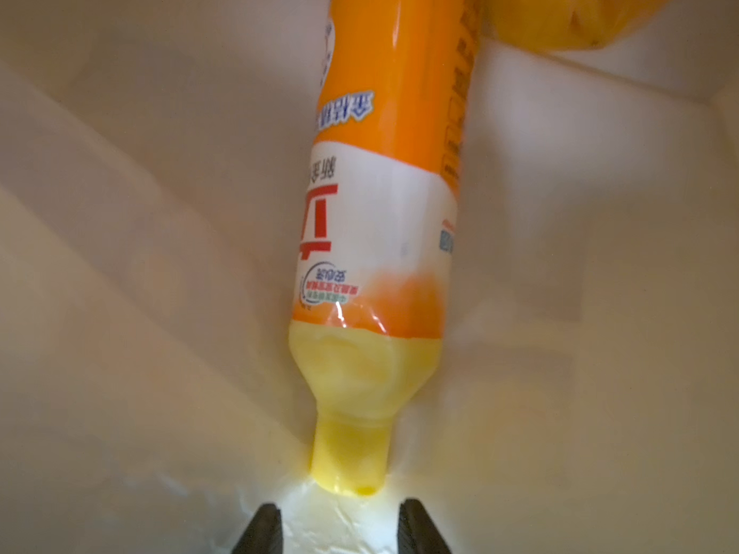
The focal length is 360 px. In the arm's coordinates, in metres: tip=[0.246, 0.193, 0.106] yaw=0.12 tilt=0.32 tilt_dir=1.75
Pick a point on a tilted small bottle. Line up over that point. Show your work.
Tilted small bottle: pixel (383, 248)
Going straight down, the gripper lands at: (342, 465)
Gap right in the picture ~ 0.012 m
Gap up in the picture ~ 0.067 m
Picture right, in the arm's axes = (cos(yaw), sin(yaw)) = (cos(0.12), sin(0.12)) = (0.993, 0.120)
Picture up, in the arm's axes = (-sin(yaw), cos(yaw)) = (-0.120, 0.993)
Move = gap right * picture right + gap up * picture up = 0.012 * (0.993, 0.120) + 0.067 * (-0.120, 0.993) = (0.004, 0.068) m
Target = tip + move = (0.246, 0.193) + (0.004, 0.068) = (0.250, 0.261) m
Distance to move = sqrt(0.004**2 + 0.068**2) = 0.068 m
Lined up before the move (within 0.02 m)? 0.068 >= 0.02, so no
